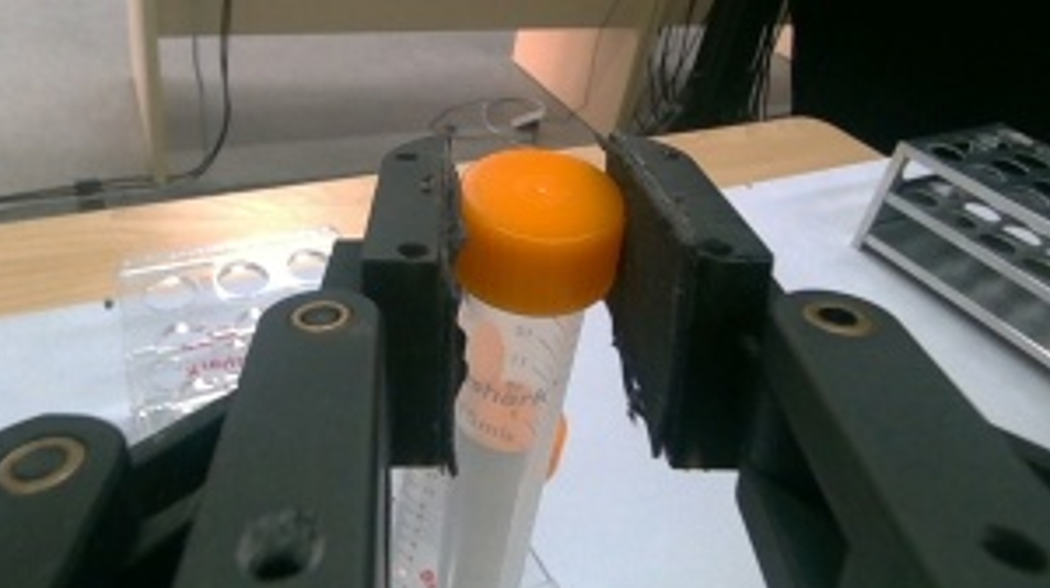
Please give distance of the orange cap near (540, 201) from the metal rack near (1041, 243). No need to be exact. Say it as you would aloud.
=> Seventeen inches
Which one is more in the foreground, the orange cap near (540, 201) or the metal rack near (1041, 243)?
=> The orange cap
